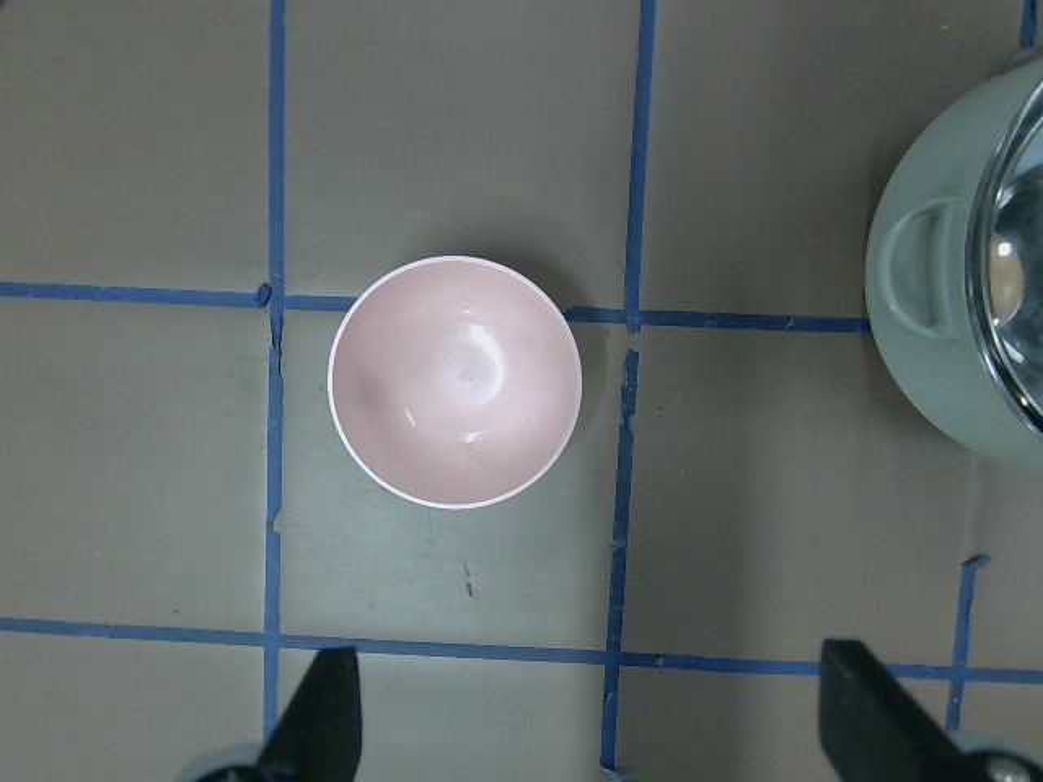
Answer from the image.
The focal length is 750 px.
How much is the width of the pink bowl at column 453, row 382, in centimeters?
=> ~15.0 cm
